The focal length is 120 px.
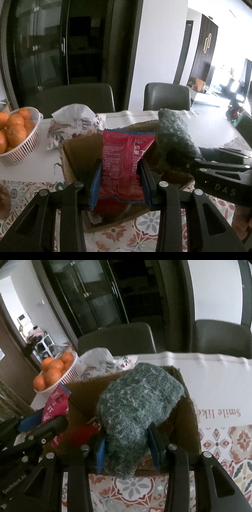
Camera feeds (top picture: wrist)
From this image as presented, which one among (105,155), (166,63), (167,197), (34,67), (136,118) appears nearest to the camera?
(167,197)

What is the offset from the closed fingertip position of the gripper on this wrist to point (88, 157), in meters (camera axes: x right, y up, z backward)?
(-0.071, -0.023, -0.102)

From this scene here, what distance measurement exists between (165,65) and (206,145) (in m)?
1.20

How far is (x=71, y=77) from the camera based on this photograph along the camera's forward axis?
50.16 inches

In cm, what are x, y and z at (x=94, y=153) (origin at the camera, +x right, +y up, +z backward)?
(-6.3, -5.4, -22.8)

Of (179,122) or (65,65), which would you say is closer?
(179,122)

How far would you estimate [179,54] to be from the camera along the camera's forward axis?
1.21 metres

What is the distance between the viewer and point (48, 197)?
5.7cm

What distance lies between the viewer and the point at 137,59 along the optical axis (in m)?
1.16

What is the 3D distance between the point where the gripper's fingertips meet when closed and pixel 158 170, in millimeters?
222

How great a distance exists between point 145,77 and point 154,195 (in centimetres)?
142.1

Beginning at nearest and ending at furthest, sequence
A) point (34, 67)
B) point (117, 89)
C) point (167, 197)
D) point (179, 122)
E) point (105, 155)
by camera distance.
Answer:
1. point (167, 197)
2. point (105, 155)
3. point (179, 122)
4. point (34, 67)
5. point (117, 89)

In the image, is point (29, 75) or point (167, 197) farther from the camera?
point (29, 75)

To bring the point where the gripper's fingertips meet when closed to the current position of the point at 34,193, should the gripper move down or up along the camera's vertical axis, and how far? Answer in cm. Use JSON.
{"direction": "down", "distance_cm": 13.6}

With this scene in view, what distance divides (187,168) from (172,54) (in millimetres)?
1516

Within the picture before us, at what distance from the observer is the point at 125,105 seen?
4.966 feet

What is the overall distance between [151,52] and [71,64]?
924 millimetres

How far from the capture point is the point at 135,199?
10.1cm

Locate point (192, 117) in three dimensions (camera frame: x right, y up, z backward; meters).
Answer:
(0.384, 0.054, -0.609)

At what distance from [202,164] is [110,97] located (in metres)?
0.47

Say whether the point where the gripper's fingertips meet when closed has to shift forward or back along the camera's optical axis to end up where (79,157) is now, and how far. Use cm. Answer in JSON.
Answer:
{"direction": "forward", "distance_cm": 9.2}

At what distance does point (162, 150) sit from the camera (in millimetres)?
147

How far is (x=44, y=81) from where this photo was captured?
1084 mm

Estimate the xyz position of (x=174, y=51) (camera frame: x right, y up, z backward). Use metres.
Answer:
(0.600, 0.917, -1.176)

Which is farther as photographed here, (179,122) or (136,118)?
(136,118)

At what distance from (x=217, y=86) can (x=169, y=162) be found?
3.88 metres

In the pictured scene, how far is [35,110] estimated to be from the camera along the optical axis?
1.193 ft
